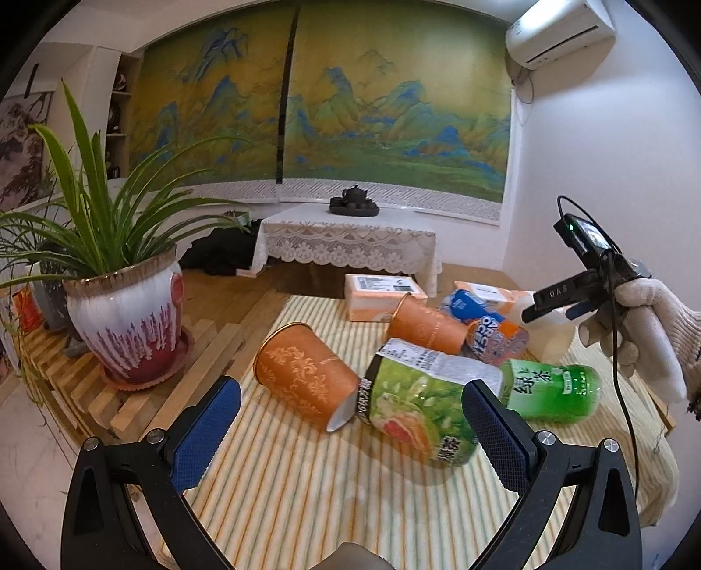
Question: Report the depth value at the cup located at (550, 331). In centimeters, please. No need to be exact. Just the number.
Answer: 30

Question: Report the depth value at the green tea bottle located at (552, 391). In centimeters, please. No need to be exact. Just the number.
Answer: 20

Question: Report the depth value at the potted plant located at (125, 325). In centimeters, please. No need to be exact. Just the number.
Answer: 20

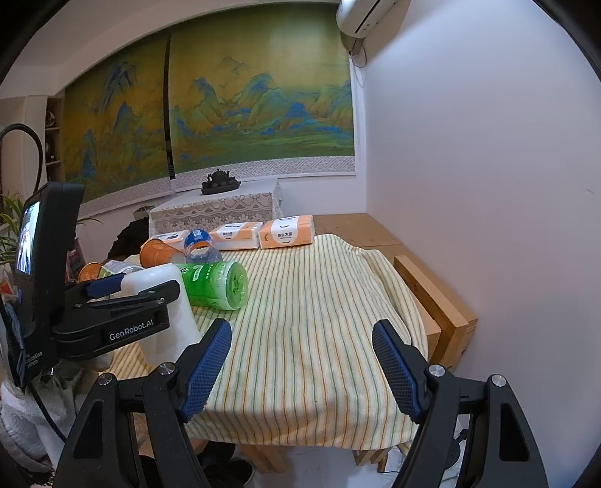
Question: Report the depth value at the cup located at (159, 254). In centimeters, please. No need to be exact. Just the number.
Answer: 39

Question: Report the depth value at the wooden ledge located at (432, 289). In centimeters, please. No need to be exact. Just the number.
Answer: 37

Question: Report the depth value at the point at (342, 196). In centimeters, please. No need to be exact. Just the number.
Answer: 192

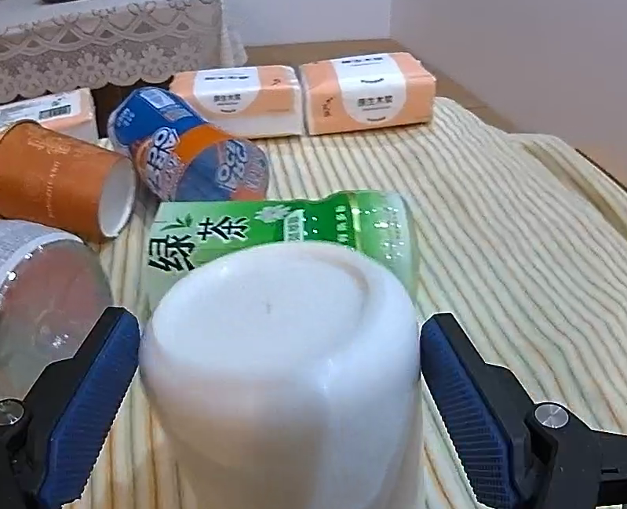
Question: Report the depth value at the blue bottle located at (192, 153). In centimeters, please. No need to be exact. Just the number.
Answer: 26

Question: Report the depth value at the point at (158, 375). In centimeters, please. No need to be exact. Just the number.
Answer: 11

Question: Report the depth value at the white cup located at (290, 404). In centimeters, please. No need to be exact. Just the number.
Answer: 10

